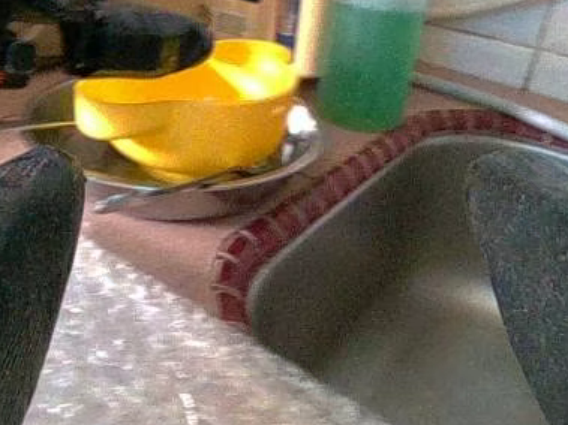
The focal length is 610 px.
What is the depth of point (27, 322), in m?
0.076
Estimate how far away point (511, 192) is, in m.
0.088
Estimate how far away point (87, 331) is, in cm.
19.9
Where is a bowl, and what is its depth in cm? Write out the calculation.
Location: (209, 118)
Opposite edges: (106, 140), (296, 85)
Span in the image = √((296 - 106)² + (140 - 85)²) = 198 px
Real span ≈ 9.9 cm
Distance from the camera = focal length · real span / span in the image = 610 · 9.9 / 198 = 30.5 cm
